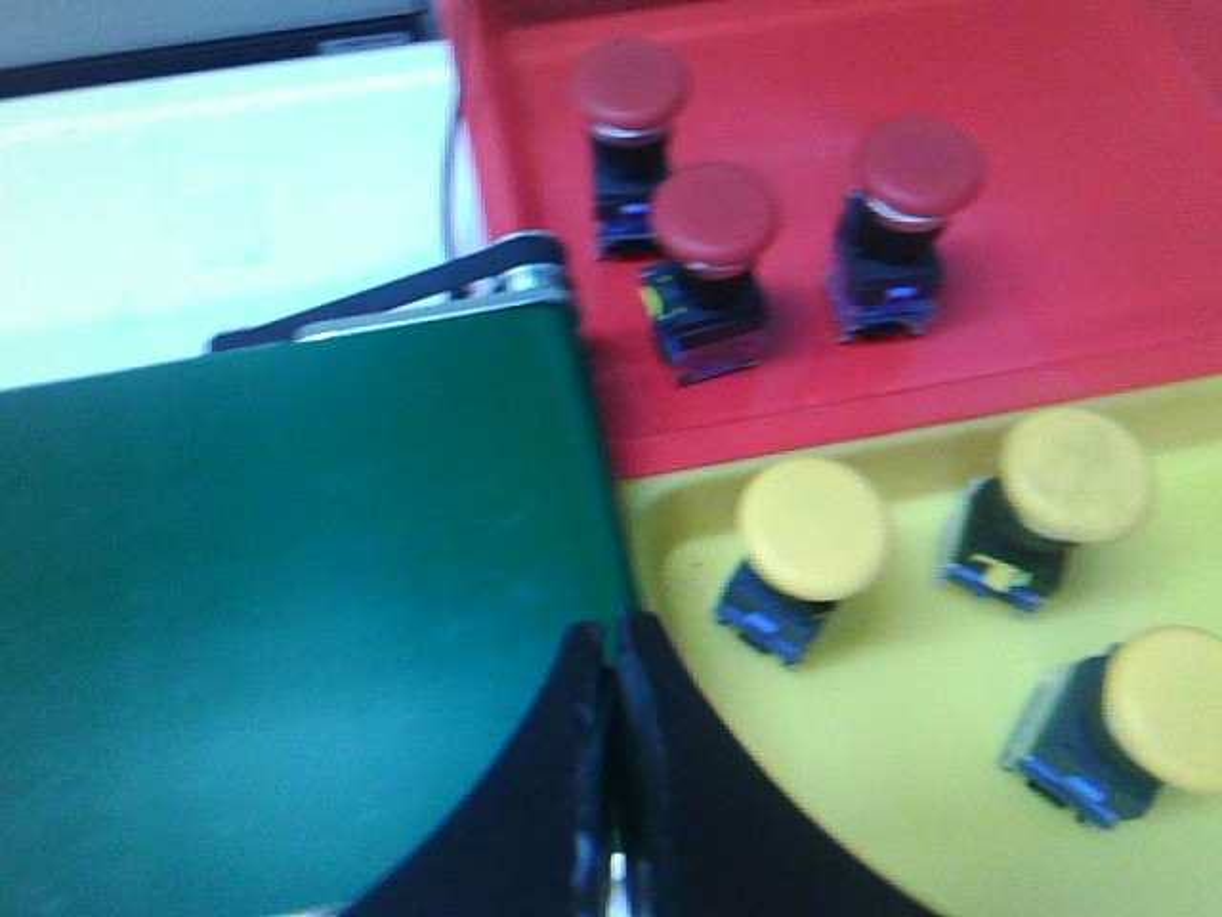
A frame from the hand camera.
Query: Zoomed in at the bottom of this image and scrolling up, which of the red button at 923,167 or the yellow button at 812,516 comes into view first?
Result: The yellow button.
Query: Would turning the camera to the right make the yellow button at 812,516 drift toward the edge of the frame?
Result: No.
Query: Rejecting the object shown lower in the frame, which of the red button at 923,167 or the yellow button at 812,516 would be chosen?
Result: The red button.
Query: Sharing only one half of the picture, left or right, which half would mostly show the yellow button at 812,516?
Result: Right.
